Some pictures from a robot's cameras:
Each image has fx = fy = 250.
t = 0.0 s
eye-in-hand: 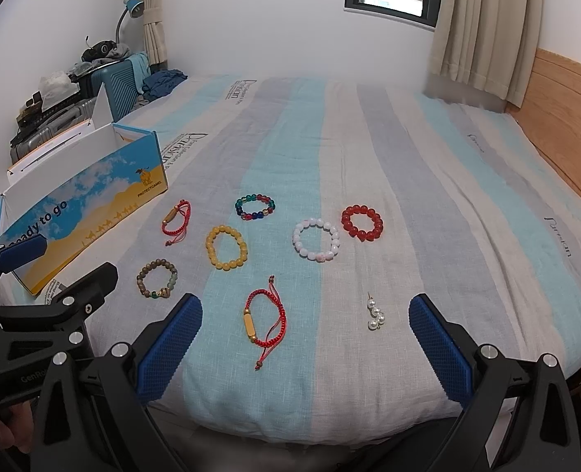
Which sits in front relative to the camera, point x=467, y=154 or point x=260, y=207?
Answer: Point x=260, y=207.
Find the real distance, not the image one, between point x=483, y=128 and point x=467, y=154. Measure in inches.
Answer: 17.6 inches.
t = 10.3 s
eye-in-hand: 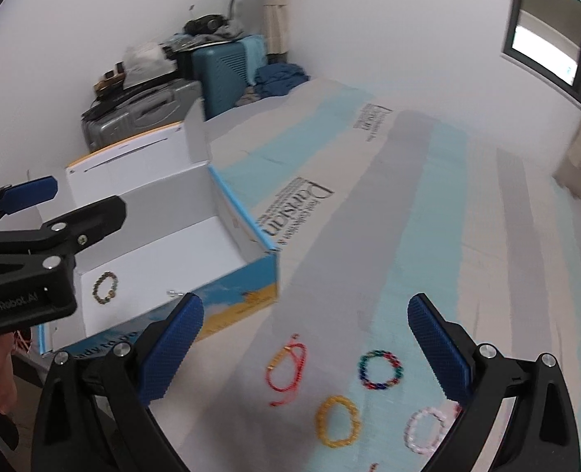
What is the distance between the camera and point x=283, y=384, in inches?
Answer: 11.6 inches.
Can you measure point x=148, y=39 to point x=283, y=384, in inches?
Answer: 48.0 inches.
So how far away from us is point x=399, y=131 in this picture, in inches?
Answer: 31.4 inches.
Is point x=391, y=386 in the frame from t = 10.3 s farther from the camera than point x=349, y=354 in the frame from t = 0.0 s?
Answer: Yes.
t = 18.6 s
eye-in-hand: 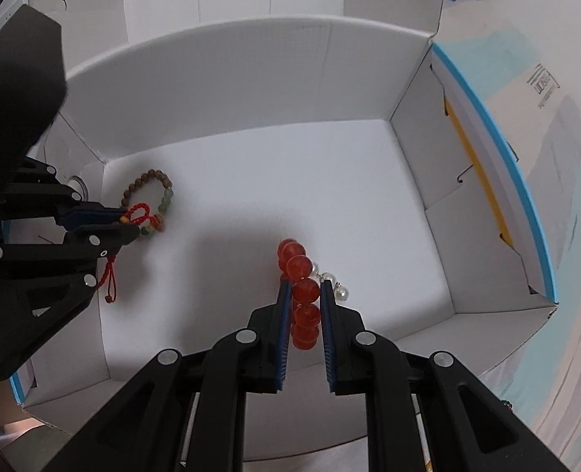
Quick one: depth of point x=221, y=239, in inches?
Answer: 8.1 inches.
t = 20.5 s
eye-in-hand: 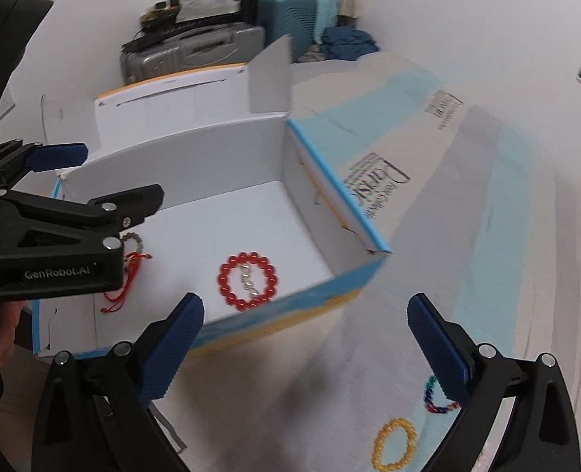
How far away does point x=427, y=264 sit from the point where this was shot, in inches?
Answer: 14.0 inches.
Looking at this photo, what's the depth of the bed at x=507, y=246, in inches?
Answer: 15.6 inches.
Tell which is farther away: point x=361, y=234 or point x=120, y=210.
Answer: Point x=361, y=234.
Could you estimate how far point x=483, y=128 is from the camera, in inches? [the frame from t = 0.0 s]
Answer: 34.4 inches.
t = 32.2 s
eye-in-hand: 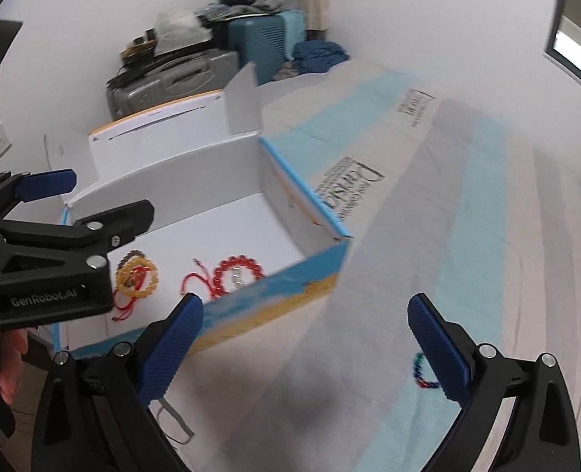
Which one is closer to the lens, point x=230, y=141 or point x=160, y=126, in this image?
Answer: Point x=230, y=141.
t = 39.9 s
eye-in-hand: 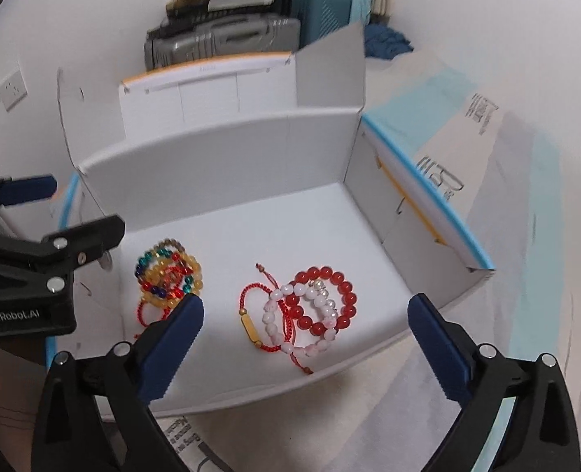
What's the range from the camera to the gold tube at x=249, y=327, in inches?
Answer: 9.3 inches.
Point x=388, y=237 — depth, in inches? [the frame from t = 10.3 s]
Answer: 19.2 inches.
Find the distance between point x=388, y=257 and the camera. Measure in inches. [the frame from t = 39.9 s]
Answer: 11.7 inches.
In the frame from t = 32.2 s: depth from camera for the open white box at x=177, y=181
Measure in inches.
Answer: 14.2 inches.
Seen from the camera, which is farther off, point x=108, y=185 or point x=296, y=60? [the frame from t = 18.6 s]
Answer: Point x=108, y=185.
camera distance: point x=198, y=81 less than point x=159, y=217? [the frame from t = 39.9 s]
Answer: No.
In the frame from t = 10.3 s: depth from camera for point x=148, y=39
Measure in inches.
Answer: 26.9 inches.
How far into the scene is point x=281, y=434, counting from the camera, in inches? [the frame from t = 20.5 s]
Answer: 8.4 inches.
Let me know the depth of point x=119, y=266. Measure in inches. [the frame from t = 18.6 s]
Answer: 7.6 inches.
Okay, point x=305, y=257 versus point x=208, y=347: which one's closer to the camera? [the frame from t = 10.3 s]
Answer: Point x=208, y=347.
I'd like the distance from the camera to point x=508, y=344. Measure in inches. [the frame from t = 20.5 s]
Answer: 10.9 inches.
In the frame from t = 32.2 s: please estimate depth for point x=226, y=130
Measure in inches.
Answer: 21.9 inches.
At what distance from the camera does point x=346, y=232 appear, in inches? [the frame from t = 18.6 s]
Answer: 8.4 inches.
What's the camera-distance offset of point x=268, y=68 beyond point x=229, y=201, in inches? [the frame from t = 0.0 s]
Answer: 26.7 inches.
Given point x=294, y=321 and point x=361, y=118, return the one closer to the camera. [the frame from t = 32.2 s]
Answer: Point x=294, y=321.
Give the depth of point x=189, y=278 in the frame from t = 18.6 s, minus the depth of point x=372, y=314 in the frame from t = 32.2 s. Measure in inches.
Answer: -5.1 inches.
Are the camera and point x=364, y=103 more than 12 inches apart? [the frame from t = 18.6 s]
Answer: No.
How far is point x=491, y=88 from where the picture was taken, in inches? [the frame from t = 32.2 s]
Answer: 25.8 inches.
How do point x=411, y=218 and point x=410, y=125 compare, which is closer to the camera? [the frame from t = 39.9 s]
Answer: Point x=411, y=218.
